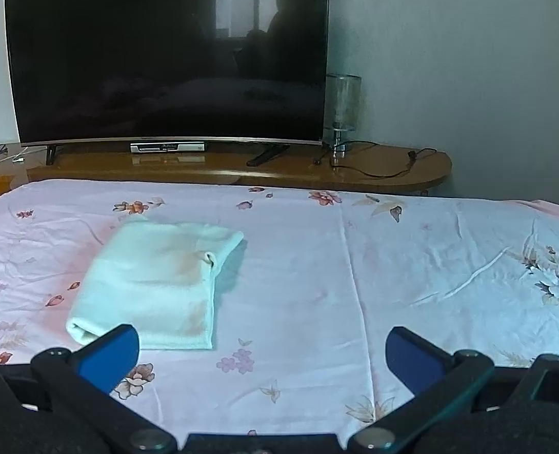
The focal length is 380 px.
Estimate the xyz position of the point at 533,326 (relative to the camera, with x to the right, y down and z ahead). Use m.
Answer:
(0.377, 0.142, 0.461)

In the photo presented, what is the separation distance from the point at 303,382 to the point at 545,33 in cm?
166.6

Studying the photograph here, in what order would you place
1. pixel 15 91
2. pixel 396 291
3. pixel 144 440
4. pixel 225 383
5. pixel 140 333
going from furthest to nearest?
pixel 15 91 → pixel 396 291 → pixel 140 333 → pixel 225 383 → pixel 144 440

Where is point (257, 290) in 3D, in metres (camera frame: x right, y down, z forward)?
(-0.030, 0.087, 0.518)

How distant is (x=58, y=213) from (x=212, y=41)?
731 millimetres

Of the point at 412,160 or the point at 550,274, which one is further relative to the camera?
the point at 412,160

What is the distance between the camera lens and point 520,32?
118.2cm

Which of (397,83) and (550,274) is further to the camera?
(397,83)

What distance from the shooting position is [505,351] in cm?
41.9

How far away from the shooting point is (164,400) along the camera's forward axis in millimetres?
347

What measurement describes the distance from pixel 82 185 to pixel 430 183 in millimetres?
1019

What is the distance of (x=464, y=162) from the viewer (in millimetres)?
1456

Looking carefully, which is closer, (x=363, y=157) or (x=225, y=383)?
(x=225, y=383)

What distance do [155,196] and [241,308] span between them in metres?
0.40

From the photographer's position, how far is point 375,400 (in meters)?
0.36

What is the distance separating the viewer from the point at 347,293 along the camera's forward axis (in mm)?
522

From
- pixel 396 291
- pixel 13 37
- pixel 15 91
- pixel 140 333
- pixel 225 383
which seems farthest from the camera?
pixel 15 91

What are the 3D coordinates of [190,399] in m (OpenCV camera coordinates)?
(-0.090, 0.174, 0.351)

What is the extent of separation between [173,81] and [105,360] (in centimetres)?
122.1

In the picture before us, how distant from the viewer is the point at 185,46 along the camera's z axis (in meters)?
1.10

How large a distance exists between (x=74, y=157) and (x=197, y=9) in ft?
2.35

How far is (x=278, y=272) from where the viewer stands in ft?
1.84

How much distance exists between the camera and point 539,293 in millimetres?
529
